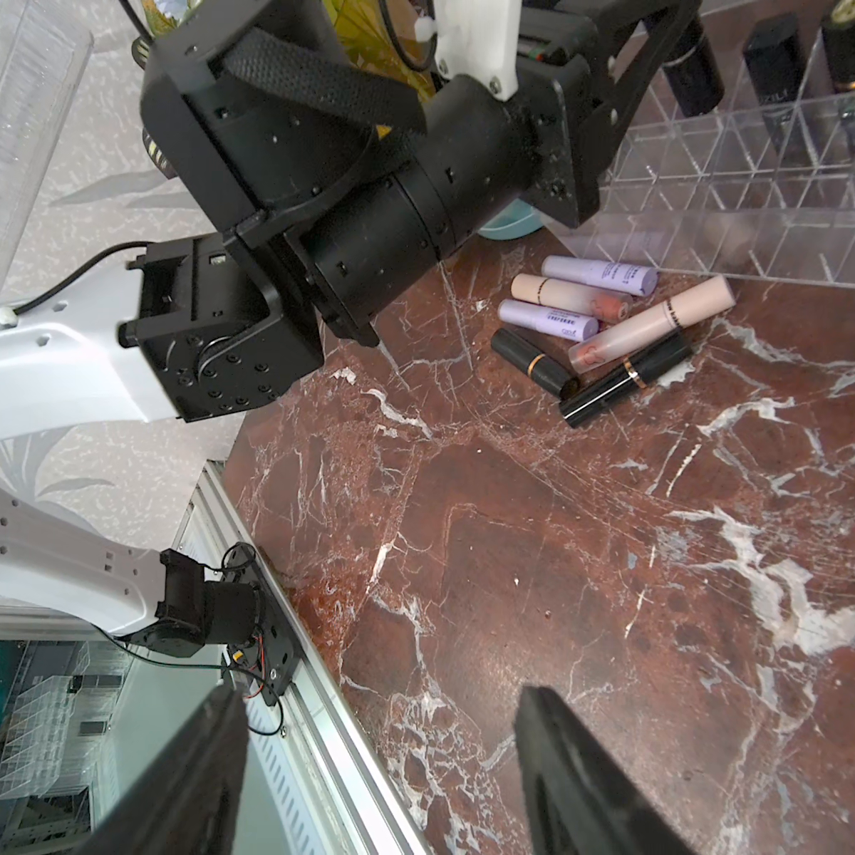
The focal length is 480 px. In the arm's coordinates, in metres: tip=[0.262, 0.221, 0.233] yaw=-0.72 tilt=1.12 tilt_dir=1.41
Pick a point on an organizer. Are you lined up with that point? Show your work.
Organizer: at (781, 239)
Going straight down, the gripper lands at: (727, 678)
Offset right in the image: about 0.076 m
Offset up in the image: about 0.204 m
Image right, in the arm's axes = (cos(yaw), sin(yaw)) = (cos(-0.72), sin(-0.72)) = (0.752, -0.659)
Image up, in the arm's axes = (-sin(yaw), cos(yaw)) = (0.659, 0.752)
Move = offset right * image right + offset up * image up = 0.076 * (0.752, -0.659) + 0.204 * (0.659, 0.752) = (0.192, 0.103) m
Goal = tip + move = (0.262, 0.221) + (0.192, 0.103) = (0.454, 0.324) m
Distance to move = sqrt(0.192^2 + 0.103^2) = 0.218 m
Lined up (within 0.02 m)? 0.218 >= 0.02, so no
